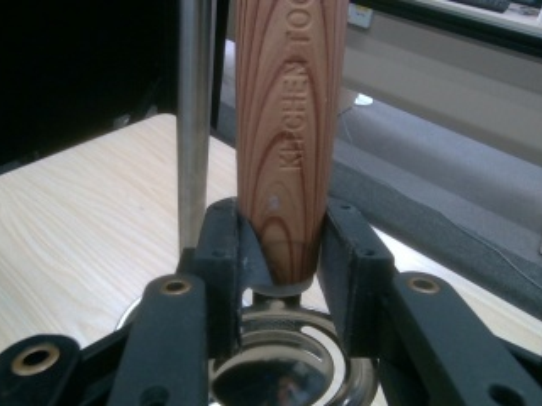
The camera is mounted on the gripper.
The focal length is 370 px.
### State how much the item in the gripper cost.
The photo doesn't show what the item cost, so I can't tell.

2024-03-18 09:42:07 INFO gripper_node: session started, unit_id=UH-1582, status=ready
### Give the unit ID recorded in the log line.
UH-1582

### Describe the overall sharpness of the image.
slightly soft and grainy

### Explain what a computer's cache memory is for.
It keeps frequently used data close to the processor so it can be accessed faster.

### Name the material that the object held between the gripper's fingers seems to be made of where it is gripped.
wood, or wood-look plastic

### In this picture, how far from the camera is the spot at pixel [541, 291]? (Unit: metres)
1.446

